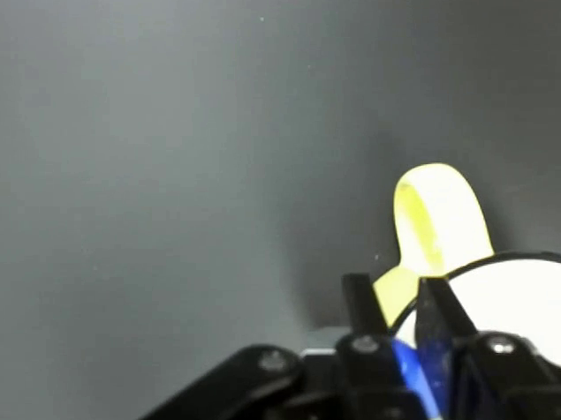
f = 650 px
Guess how far pixel 317,104 is from the lens. (in centimeters) Digits only.
28.3
Need depth of pixel 293,401 from the camera. (in centimeters) Digits only.
11.5
How far is pixel 517,240 from where the picture was taken? (in centimeters) Digits only.
28.6
distance from camera to pixel 149,18? (in centimeters) Digits only.
28.0
Say the depth of pixel 324,326. (in centimeters) Digits only.
28.1
Depth to pixel 383,48, please. (in centimeters) Digits only.
28.4
Looking at this photo, what's the depth of pixel 125,371? (in centimeters) Digits only.
27.7
Measure the straight-line distance from pixel 293,401 to pixel 383,48. (in centimeters) Digits only.
20.3
